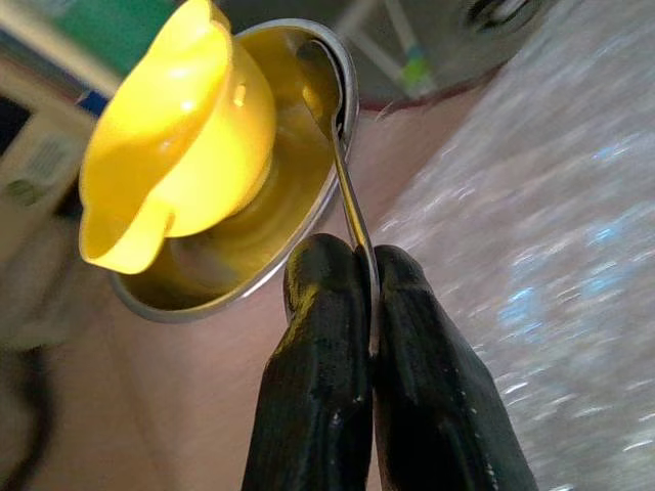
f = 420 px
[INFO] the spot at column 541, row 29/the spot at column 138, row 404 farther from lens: the spot at column 138, row 404
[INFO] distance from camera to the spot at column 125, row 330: 24.1 centimetres
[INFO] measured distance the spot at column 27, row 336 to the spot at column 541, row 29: 31.7 centimetres
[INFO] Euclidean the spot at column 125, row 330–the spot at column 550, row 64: 24.6 centimetres
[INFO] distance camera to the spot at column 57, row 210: 29.9 centimetres
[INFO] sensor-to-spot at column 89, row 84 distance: 26.9 centimetres
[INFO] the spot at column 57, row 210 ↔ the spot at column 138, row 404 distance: 16.9 centimetres
